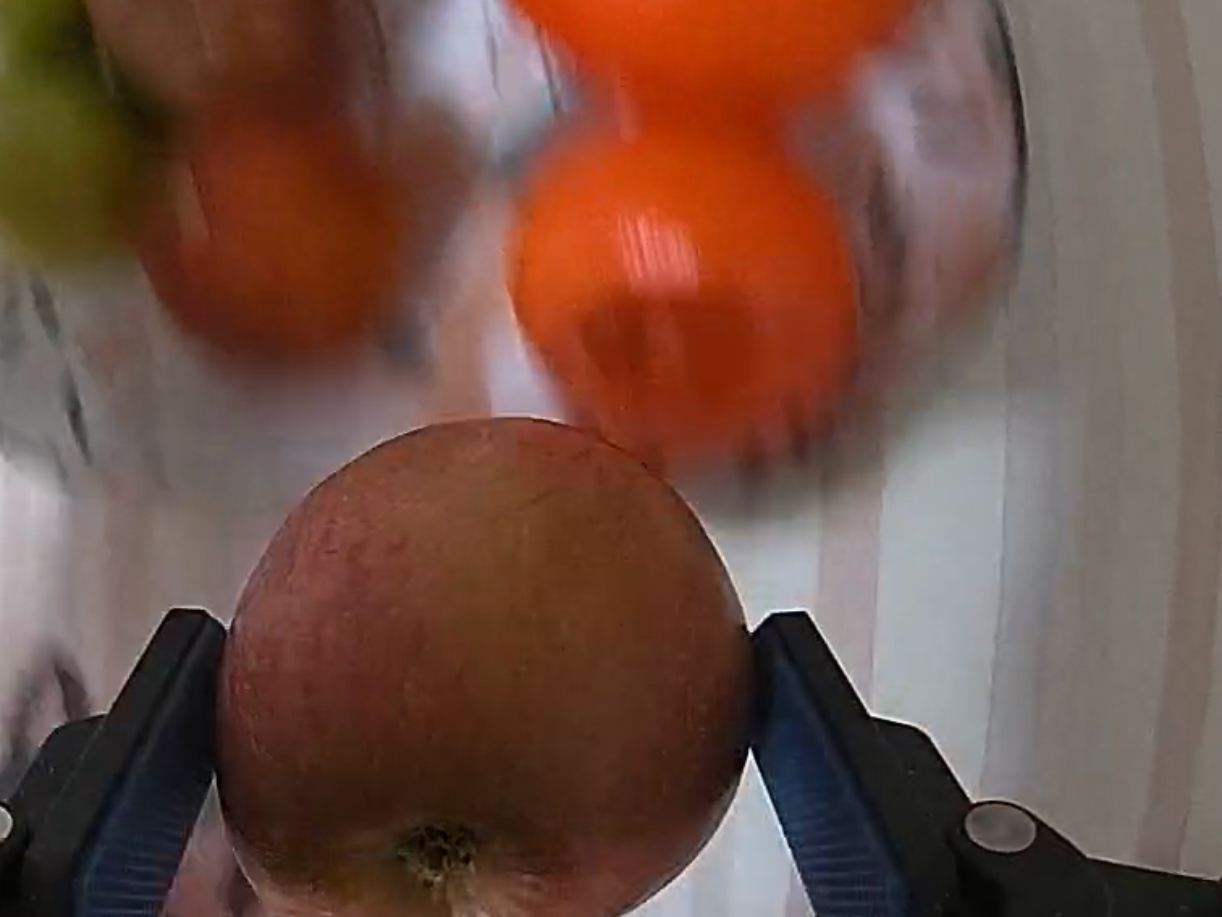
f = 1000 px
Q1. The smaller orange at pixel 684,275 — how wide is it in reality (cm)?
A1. Looks like 5.7 centimeters.

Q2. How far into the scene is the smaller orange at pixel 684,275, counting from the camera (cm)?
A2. 14.9 centimeters, roughly.

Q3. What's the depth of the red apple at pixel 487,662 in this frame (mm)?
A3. I'd estimate 86 millimeters.

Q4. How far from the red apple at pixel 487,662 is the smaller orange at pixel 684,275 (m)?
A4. ~0.080 meters

